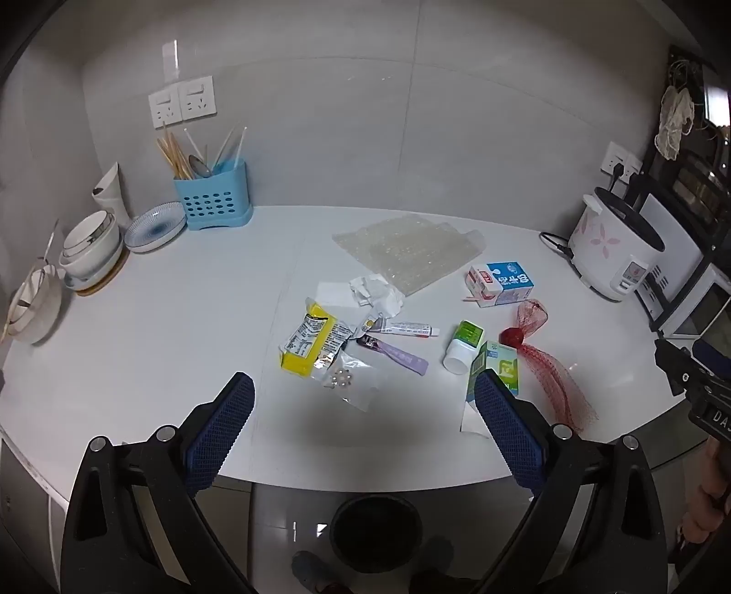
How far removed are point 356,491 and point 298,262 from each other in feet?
1.237

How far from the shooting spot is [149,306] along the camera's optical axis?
0.400 metres

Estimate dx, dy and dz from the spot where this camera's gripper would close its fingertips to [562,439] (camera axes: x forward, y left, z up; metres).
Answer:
(-0.071, -0.059, -0.006)

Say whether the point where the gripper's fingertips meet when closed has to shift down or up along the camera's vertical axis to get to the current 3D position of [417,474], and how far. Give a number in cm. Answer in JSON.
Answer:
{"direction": "down", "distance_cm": 16.6}

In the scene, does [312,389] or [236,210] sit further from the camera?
[236,210]

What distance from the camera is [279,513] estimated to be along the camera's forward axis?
0.824m

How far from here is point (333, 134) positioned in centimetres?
48.0

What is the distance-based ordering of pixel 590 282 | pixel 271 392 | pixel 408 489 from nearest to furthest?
pixel 408 489
pixel 271 392
pixel 590 282

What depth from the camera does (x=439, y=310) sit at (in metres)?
0.440

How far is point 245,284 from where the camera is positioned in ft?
1.464

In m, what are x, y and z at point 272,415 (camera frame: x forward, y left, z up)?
(0.313, 0.111, -0.140)

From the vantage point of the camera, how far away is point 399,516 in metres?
0.735

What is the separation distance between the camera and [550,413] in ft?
1.060

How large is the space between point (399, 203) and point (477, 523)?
1.211 meters

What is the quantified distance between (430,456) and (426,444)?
16mm

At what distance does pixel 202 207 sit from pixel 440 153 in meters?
0.509

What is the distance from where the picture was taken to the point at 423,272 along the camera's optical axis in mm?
489

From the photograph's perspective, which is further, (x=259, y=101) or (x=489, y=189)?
(x=489, y=189)

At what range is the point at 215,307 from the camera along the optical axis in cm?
41.1

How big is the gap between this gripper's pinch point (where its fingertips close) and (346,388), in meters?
0.229

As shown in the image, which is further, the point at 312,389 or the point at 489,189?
the point at 489,189

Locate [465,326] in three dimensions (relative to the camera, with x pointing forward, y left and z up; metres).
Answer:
(0.369, -0.140, -0.035)

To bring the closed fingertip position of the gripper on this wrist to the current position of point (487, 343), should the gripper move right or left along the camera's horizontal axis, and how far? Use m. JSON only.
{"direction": "right", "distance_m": 0.164}

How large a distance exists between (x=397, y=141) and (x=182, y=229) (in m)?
0.513

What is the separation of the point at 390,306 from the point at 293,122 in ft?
1.303

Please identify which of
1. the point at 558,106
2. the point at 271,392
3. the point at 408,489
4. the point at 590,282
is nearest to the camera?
the point at 408,489

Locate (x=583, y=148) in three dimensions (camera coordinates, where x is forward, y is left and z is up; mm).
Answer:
(433, -515, 357)
